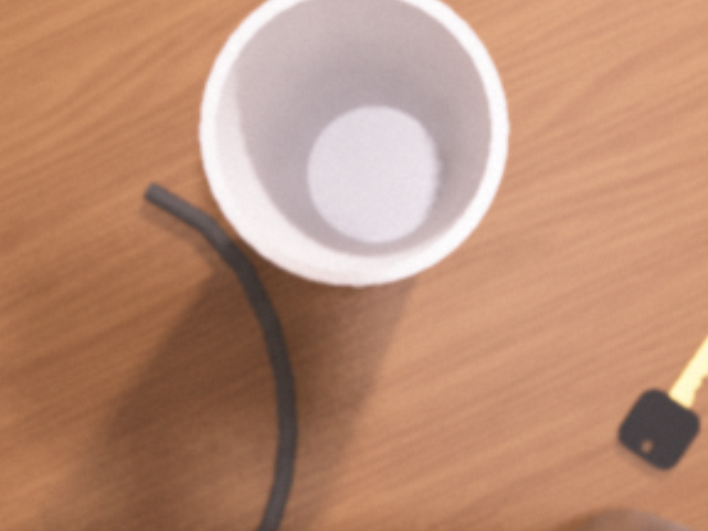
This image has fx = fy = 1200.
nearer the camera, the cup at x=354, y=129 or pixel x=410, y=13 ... pixel x=410, y=13
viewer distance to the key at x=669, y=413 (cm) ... 37.7
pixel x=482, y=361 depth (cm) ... 38.4
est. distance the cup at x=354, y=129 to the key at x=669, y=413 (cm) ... 13.6
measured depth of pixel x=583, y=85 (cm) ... 38.3
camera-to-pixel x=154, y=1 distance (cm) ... 39.2
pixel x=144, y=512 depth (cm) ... 39.0
